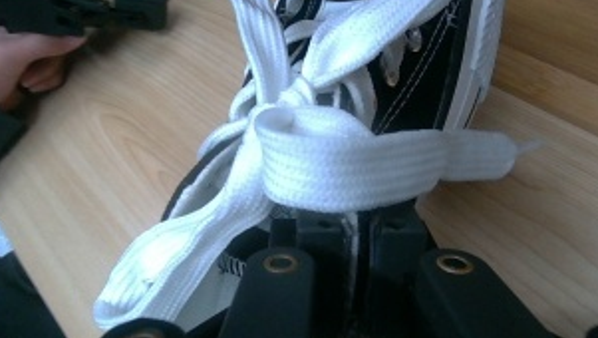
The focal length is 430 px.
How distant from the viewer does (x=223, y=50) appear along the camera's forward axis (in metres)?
0.334

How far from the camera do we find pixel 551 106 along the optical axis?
0.753ft

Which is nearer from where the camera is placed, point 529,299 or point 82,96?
point 529,299

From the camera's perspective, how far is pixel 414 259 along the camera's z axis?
7.9 centimetres

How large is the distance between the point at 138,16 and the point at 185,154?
12.0cm

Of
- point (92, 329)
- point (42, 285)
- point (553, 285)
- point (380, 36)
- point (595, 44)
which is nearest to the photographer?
point (380, 36)

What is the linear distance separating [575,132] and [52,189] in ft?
1.202

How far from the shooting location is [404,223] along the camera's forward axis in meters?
0.081

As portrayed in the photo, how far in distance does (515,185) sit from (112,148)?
28.5 cm

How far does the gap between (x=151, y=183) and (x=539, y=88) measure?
10.08 inches

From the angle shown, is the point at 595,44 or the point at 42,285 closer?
the point at 595,44

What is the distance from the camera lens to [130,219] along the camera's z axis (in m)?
0.309

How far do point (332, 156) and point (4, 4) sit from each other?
320 mm

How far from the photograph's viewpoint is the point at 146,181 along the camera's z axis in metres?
0.316

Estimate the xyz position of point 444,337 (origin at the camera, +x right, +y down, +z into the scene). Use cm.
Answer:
(2.1, 2.4, 6.1)

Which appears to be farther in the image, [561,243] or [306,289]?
[561,243]

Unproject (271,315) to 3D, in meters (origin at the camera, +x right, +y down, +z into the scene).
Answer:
(-0.004, 0.021, 0.061)

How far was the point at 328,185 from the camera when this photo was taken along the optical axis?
8.5 centimetres

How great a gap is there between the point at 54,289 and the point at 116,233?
0.062m

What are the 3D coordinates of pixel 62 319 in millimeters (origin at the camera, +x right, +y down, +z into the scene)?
(-166, 105, 300)

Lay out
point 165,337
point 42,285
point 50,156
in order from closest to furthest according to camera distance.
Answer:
point 165,337, point 42,285, point 50,156

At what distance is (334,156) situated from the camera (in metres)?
0.085

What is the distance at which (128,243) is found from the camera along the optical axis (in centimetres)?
30.2
